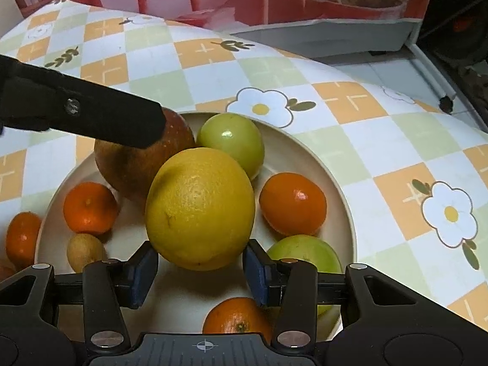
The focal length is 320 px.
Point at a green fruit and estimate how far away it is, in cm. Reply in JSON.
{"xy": [230, 138], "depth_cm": 18.9}
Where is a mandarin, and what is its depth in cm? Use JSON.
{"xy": [291, 202], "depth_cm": 17.4}
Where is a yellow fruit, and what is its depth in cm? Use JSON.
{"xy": [199, 206], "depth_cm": 12.2}
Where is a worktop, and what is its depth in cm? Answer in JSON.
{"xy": [405, 147], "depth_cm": 22.4}
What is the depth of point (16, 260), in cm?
18.5
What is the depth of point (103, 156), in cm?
18.5
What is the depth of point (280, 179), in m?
0.186
